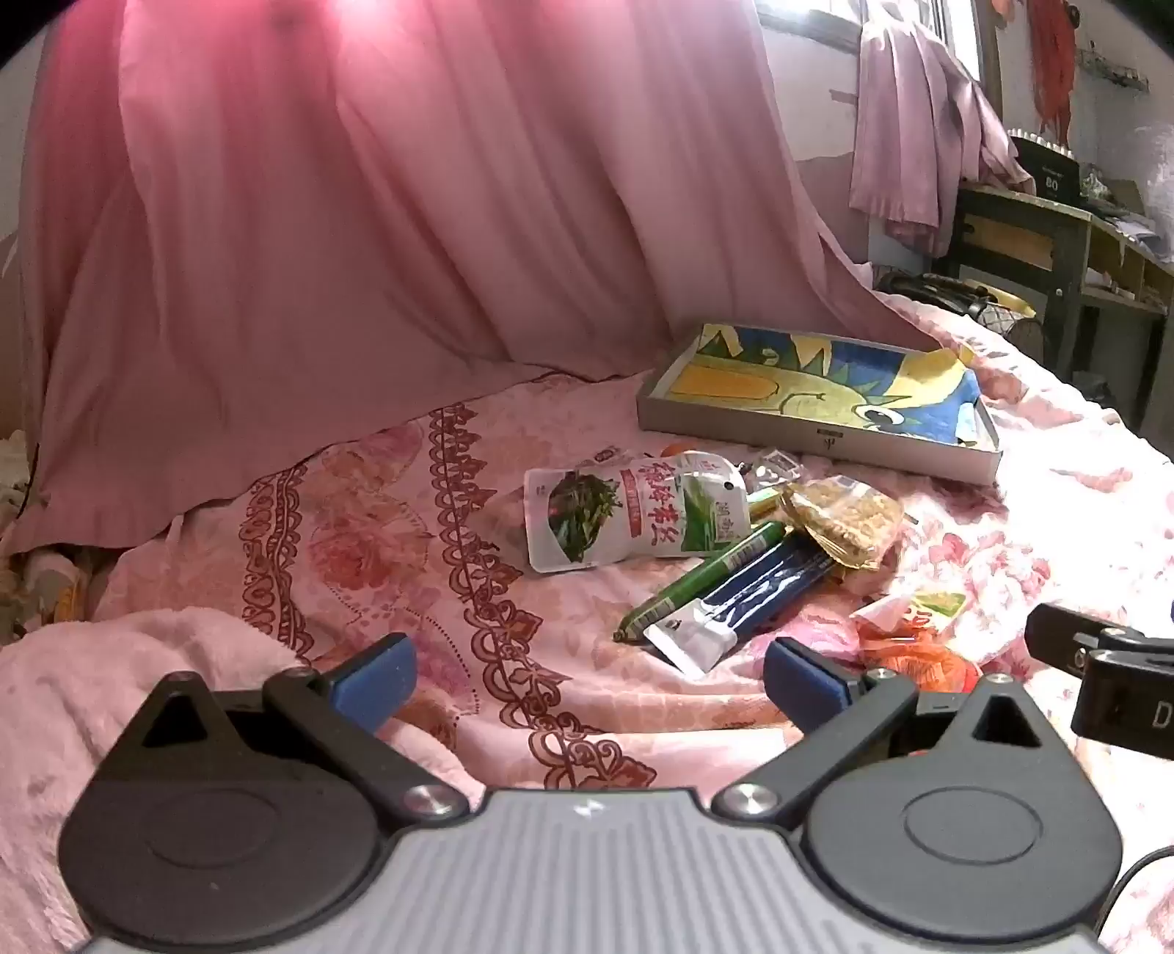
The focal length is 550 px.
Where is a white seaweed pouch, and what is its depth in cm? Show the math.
Pixel: (682, 505)
Endpoints: (525, 522), (746, 497)
Apparent size = √((746 − 525)² + (522 − 497)²) = 222 px
Real size ≈ 15.6 cm
Depth = focal length × real size ÷ apparent size = 550 × 15.6 ÷ 222 = 38.6 cm
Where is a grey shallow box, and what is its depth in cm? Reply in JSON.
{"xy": [760, 428], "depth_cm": 46.8}
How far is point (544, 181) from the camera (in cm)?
58.3
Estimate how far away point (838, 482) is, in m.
0.393
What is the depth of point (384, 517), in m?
0.414
